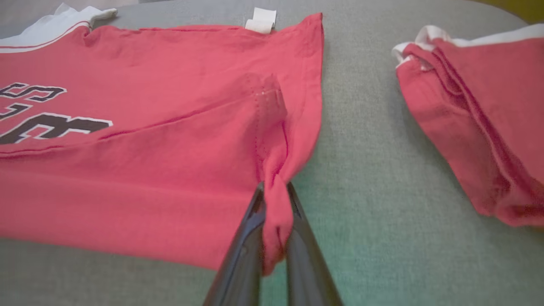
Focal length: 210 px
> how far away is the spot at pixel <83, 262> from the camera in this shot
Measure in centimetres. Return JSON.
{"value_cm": 13.9}
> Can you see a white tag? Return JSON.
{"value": true}
